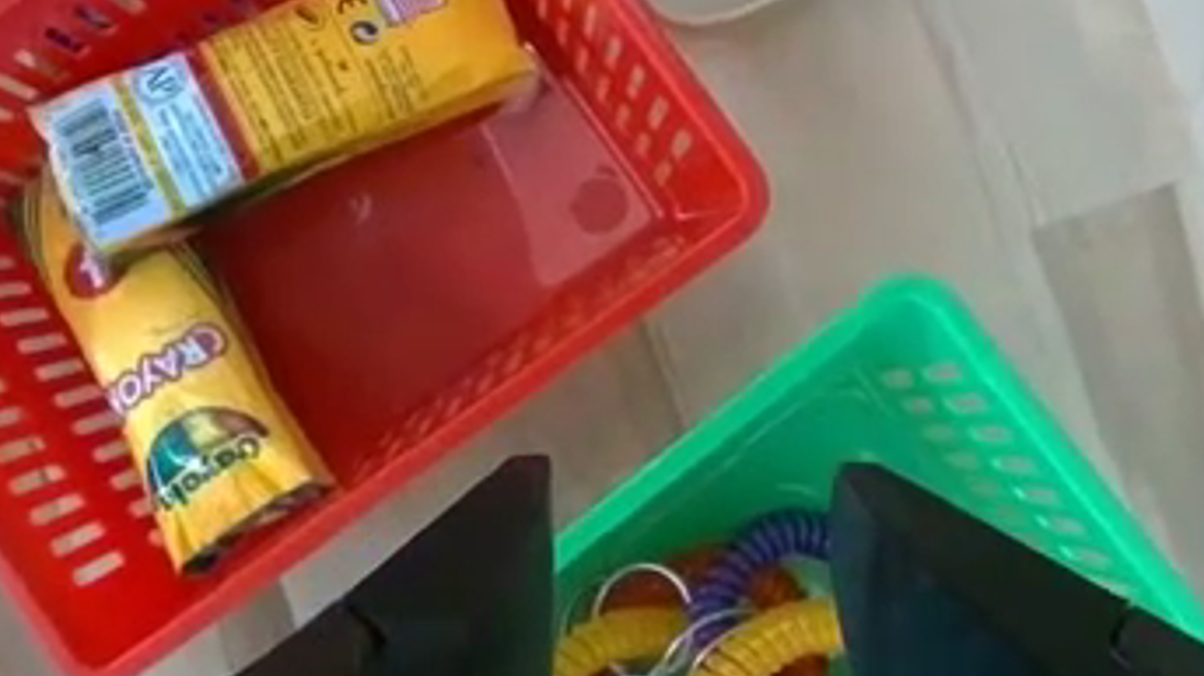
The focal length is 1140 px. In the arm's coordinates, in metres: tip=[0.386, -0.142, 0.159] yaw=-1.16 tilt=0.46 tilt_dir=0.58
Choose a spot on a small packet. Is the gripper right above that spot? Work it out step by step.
Small packet: at (222, 457)
Going straight down, the gripper lands at: (688, 496)
Gap right in the picture ≈ -0.088 m
Gap up in the picture ≈ 0.007 m
Picture right, in the arm's axes = (cos(yaw), sin(yaw)) = (cos(-1.16), sin(-1.16)) = (0.399, -0.917)
Picture up, in the arm's axes = (-sin(yaw), cos(yaw)) = (0.917, 0.399)
Move = gap right × picture right + gap up × picture up = -0.088 × (0.399, -0.917) + 0.007 × (0.917, 0.399) = (-0.029, 0.083) m
New position = tip + move = (0.386, -0.142) + (-0.029, 0.083) = (0.357, -0.059) m
Length of the move = √((-0.029)² + 0.083²) = 0.088 m
Lined up (within 0.02 m)? 0.088 ≥ 0.02, so no
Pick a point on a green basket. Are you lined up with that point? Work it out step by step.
Green basket: at (946, 411)
Going straight down, the gripper lands at: (688, 496)
Gap right in the picture ≈ 0.049 m
Gap up in the picture ≈ 0.015 m
Picture right, in the arm's axes = (cos(yaw), sin(yaw)) = (cos(-1.16), sin(-1.16)) = (0.399, -0.917)
Picture up, in the arm's axes = (-sin(yaw), cos(yaw)) = (0.917, 0.399)
Move = gap right × picture right + gap up × picture up = 0.049 × (0.399, -0.917) + 0.015 × (0.917, 0.399) = (0.033, -0.039) m
New position = tip + move = (0.386, -0.142) + (0.033, -0.039) = (0.419, -0.181) m
Length of the move = √(0.033² + (-0.039)²) = 0.051 m
Lined up (within 0.02 m)? 0.051 ≥ 0.02, so no
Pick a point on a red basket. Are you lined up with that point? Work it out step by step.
Red basket: at (449, 267)
Going straight down, the gripper lands at: (688, 496)
Gap right in the picture ≈ -0.051 m
Gap up in the picture ≈ 0.047 m
Picture right, in the arm's axes = (cos(yaw), sin(yaw)) = (cos(-1.16), sin(-1.16)) = (0.399, -0.917)
Picture up, in the arm's axes = (-sin(yaw), cos(yaw)) = (0.917, 0.399)
Move = gap right × picture right + gap up × picture up = -0.051 × (0.399, -0.917) + 0.047 × (0.917, 0.399) = (0.023, 0.066) m
New position = tip + move = (0.386, -0.142) + (0.023, 0.066) = (0.409, -0.076) m
Length of the move = √(0.023² + 0.066²) = 0.070 m
Lined up (within 0.02 m)? 0.070 ≥ 0.02, so no
